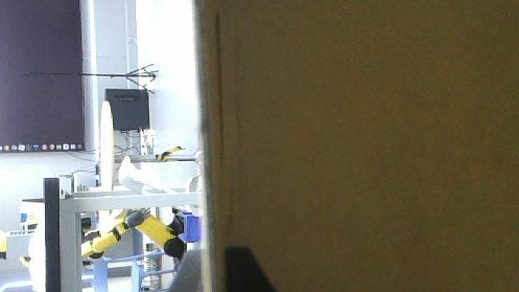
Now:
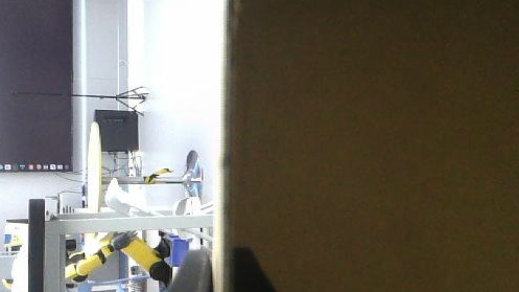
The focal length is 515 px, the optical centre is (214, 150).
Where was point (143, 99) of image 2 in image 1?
[153, 77]
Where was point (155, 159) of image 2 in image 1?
[166, 137]
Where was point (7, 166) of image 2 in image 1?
[21, 147]
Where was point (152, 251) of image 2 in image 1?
[166, 228]
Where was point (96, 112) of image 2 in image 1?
[107, 91]
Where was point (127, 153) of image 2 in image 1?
[139, 131]
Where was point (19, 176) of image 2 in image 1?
[33, 156]
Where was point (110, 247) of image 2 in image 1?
[124, 224]
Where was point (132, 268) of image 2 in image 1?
[146, 245]
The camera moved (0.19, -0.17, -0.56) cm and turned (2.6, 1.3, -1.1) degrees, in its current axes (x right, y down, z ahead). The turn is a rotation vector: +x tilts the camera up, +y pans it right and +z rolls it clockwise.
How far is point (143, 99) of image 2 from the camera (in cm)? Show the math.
In image 1: (153, 77)
Lens distortion: small
With the camera's turn undone = (153, 77) rotated by (-2.6, -1.3, 1.1) degrees = (143, 99)
Parallax in x = 143 - 143 = 0 px, too small to triangulate
Depth ~ 554.1 cm
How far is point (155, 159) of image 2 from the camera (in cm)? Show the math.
In image 1: (166, 137)
Lens distortion: small
With the camera's turn undone = (166, 137) rotated by (-2.6, -1.3, 1.1) degrees = (154, 159)
Parallax in x = 154 - 155 = -1 px, too small to triangulate
Depth ~ 492.4 cm
